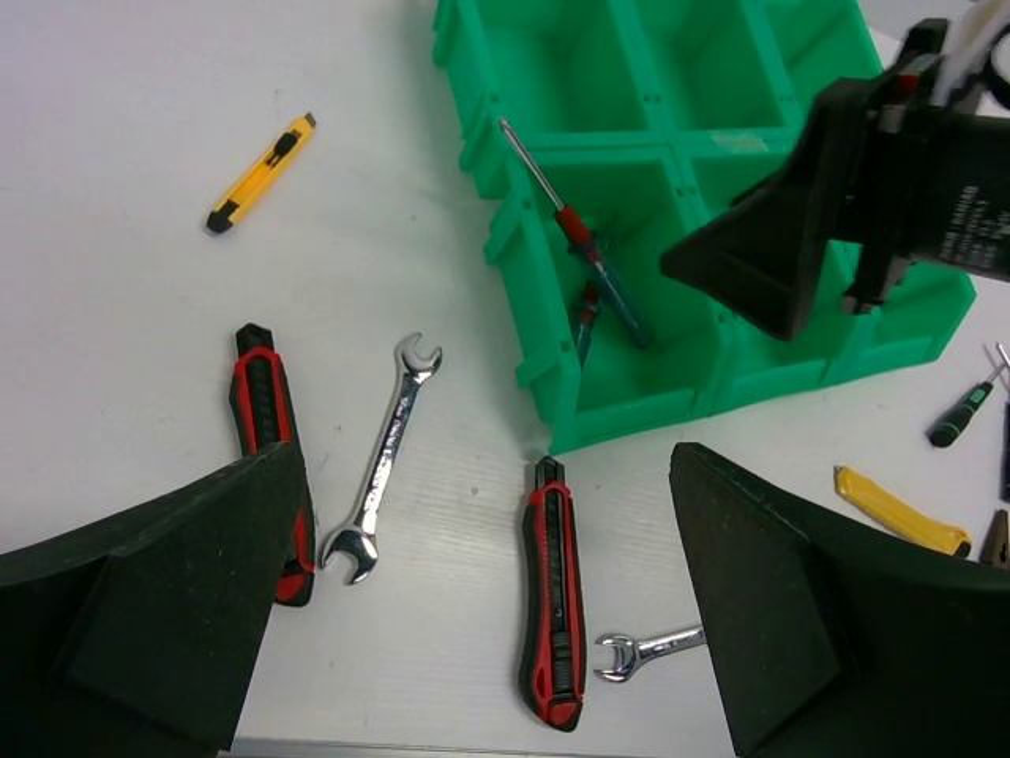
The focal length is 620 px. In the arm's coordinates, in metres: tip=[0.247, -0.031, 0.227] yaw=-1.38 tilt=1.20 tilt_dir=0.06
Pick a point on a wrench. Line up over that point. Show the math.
Wrench: at (352, 540)
Spot straight below the gripper: (374, 524)
Offset right in the image ≈ -0.012 m
Offset up in the image ≈ -0.010 m
Image right, in the arm's axes = (cos(yaw), sin(yaw)) = (cos(-1.38), sin(-1.38)) = (0.190, -0.982)
Image up, in the arm's axes = (-sin(yaw), cos(yaw)) = (0.982, 0.190)
Move = offset right * image right + offset up * image up = -0.012 * (0.190, -0.982) + (-0.010) * (0.982, 0.190) = (-0.012, 0.010) m
Target = tip + move = (0.247, -0.031) + (-0.012, 0.010) = (0.235, -0.021) m
Distance to move = sqrt((-0.012)^2 + 0.010^2) = 0.016 m
Lined up before the move (within 0.02 m)? 0.016 < 0.02, so yes
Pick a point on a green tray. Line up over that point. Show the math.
Green tray: at (654, 109)
Spot straight below the gripper: (374, 524)
Offset right in the image ≈ 0.158 m
Offset up in the image ≈ 0.267 m
Image right, in the arm's axes = (cos(yaw), sin(yaw)) = (cos(-1.38), sin(-1.38)) = (0.190, -0.982)
Image up, in the arm's axes = (-sin(yaw), cos(yaw)) = (0.982, 0.190)
Move = offset right * image right + offset up * image up = 0.158 * (0.190, -0.982) + 0.267 * (0.982, 0.190) = (0.292, -0.104) m
Target = tip + move = (0.247, -0.031) + (0.292, -0.104) = (0.539, -0.135) m
Distance to move = sqrt(0.292^2 + (-0.104)^2) = 0.310 m
Lined up before the move (within 0.02 m)? 0.310 >= 0.02, so no
